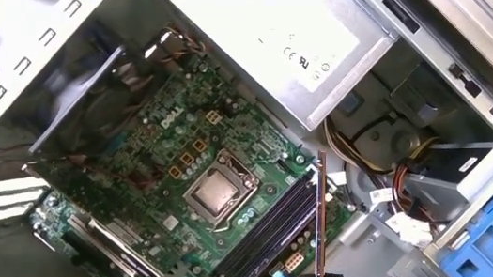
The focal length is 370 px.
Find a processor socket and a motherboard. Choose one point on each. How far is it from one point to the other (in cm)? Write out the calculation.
Processor socket: pixel (225, 186), depth ≈ 37.4 cm
Motherboard: pixel (185, 216), depth ≈ 38.1 cm
Difference in the image plane ≈ 5.3 cm
Depth difference = 38.1 - 37.4 = 0.7 cm
Straight-line distance = √(difference in the image plane² + depth difference²) = √(5.3² + 0.7²) = 5.3 cm
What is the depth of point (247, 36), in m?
0.226
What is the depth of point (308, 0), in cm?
22.4
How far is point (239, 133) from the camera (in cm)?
37.3
